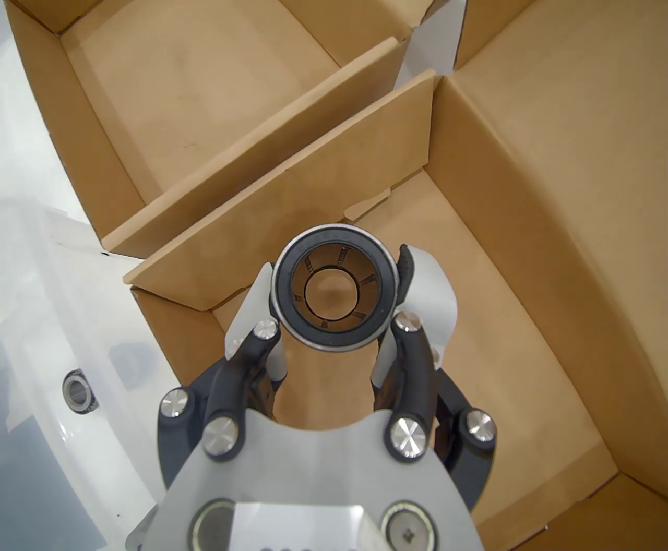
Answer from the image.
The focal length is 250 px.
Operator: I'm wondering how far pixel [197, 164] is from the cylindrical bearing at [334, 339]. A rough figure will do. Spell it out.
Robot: Nineteen centimetres.
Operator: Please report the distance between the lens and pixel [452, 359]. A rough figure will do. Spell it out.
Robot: Seventeen centimetres.
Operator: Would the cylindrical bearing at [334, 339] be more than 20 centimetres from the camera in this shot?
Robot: Nope.
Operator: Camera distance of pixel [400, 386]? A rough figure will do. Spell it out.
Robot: Seven centimetres.
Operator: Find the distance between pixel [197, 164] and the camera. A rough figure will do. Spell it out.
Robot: Twenty centimetres.
